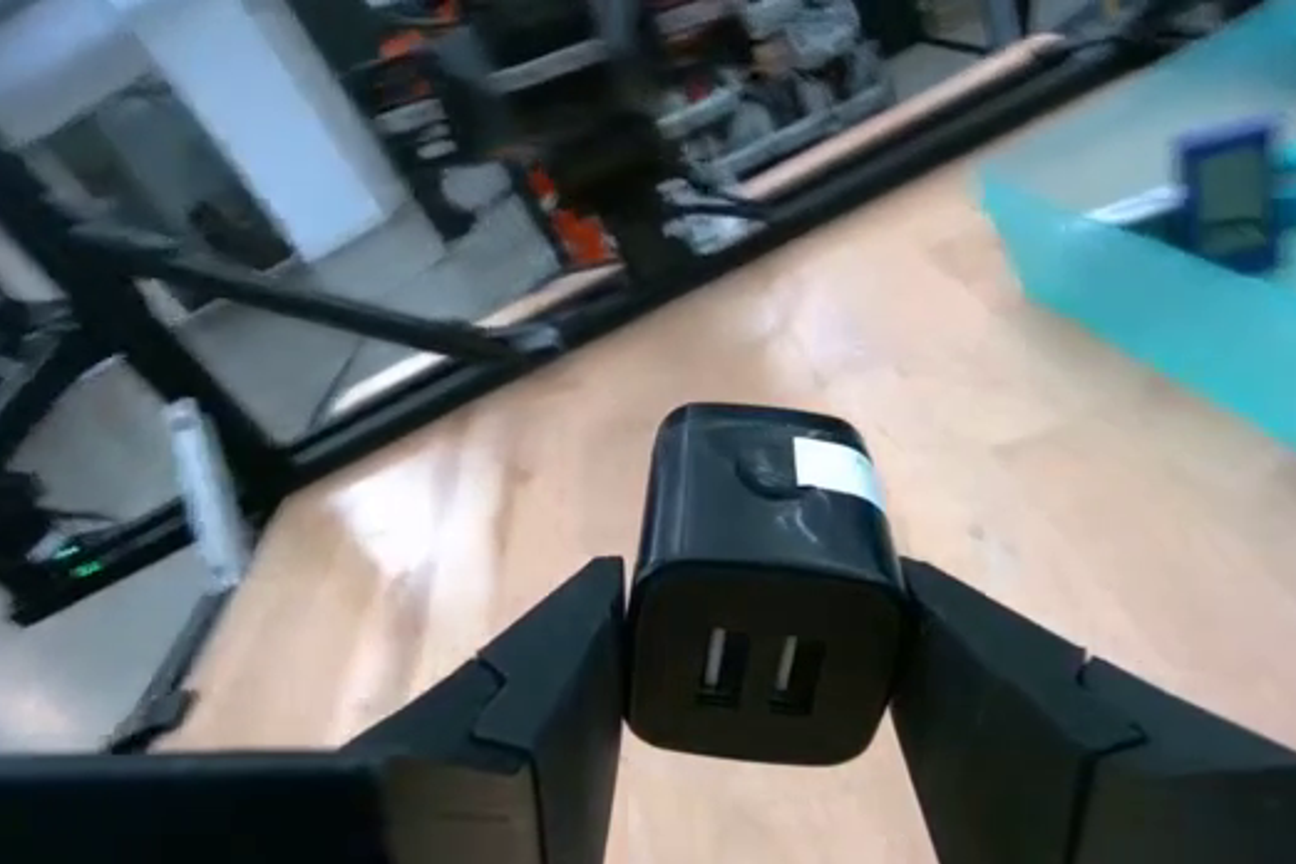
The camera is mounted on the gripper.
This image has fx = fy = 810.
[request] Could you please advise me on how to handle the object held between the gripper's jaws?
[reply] Hold it firmly by its sides and keep its slots dry and free of debris.
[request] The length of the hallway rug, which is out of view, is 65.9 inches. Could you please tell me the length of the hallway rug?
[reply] The hallway rug is 65.9 inches long.
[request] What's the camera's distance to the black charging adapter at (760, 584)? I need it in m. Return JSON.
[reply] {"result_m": 0.093}
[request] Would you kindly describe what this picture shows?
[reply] A gripper holds a small black object above a light wooden table, with a teal object to the right and a blurry, cluttered room behind.
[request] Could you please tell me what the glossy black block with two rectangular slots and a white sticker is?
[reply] A dual-port USB charger
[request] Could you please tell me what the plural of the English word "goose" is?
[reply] The plural of "goose" is "geese".
